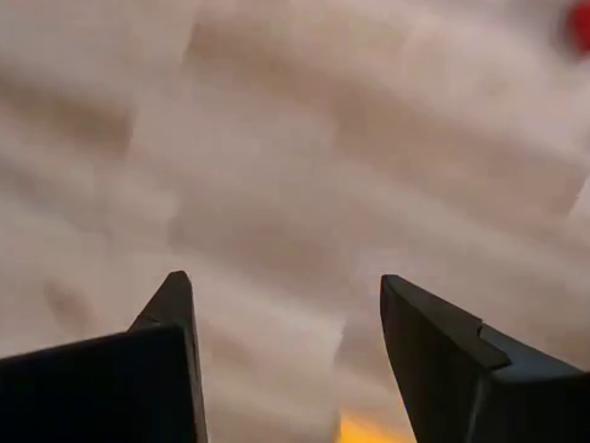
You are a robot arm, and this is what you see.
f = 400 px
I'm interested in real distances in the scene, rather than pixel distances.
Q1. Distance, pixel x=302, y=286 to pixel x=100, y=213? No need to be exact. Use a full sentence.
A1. As the crow flies, pixel x=302, y=286 to pixel x=100, y=213 is 0.16m.

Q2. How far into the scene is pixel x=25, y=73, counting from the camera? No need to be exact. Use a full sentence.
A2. The picture puts pixel x=25, y=73 at a depth of 0.29m.

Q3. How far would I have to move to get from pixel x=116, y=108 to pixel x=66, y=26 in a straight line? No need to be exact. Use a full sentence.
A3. The actual distance between pixel x=116, y=108 and pixel x=66, y=26 is close to 0.07m.

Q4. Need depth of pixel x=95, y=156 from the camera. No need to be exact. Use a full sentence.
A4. The range from the camera to pixel x=95, y=156 is 0.29m.

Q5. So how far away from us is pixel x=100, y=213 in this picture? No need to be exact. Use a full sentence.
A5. From where the picture was taken, pixel x=100, y=213 is about 0.29m away.

